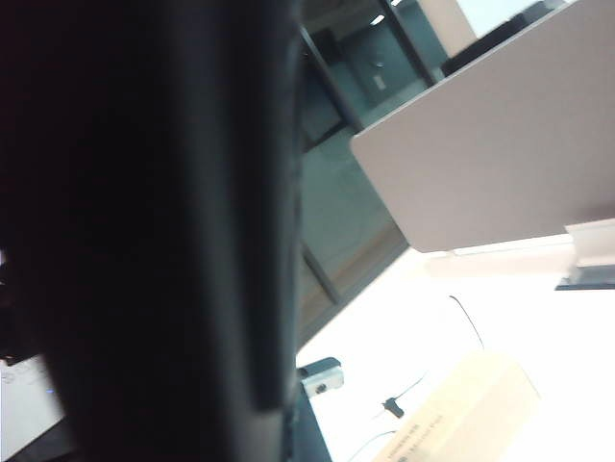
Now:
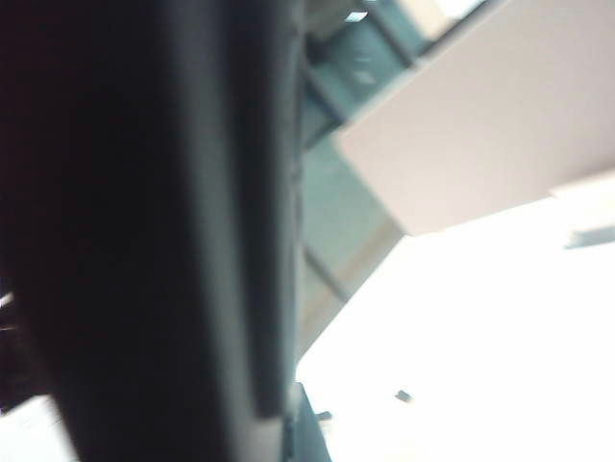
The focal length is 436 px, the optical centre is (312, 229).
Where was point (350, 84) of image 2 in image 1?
[363, 85]
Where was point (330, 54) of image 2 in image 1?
[346, 53]
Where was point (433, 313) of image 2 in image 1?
[431, 326]
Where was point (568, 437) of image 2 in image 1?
out of view
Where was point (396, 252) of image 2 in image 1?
[396, 260]
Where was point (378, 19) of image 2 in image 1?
[397, 24]
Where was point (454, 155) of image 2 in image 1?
[466, 171]
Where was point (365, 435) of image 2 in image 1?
[354, 441]
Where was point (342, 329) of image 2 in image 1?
[336, 332]
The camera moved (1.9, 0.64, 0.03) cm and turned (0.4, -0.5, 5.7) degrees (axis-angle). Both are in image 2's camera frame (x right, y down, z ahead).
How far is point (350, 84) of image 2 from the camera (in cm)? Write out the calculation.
In image 1: (363, 85)
Lens distortion: small
Corrected for the turn = (363, 85) rotated by (-0.4, 0.5, -5.7) degrees = (352, 84)
Shift in x = 352 - 350 = 2 px, too small to triangulate
Estimated depth ≈ 405.8 cm
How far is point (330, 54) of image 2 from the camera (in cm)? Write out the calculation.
In image 1: (346, 53)
Lens distortion: small
Corrected for the turn = (346, 53) rotated by (-0.4, 0.5, -5.7) degrees = (332, 54)
Shift in x = 332 - 330 = 2 px, too small to triangulate
Estimated depth ≈ 402.7 cm
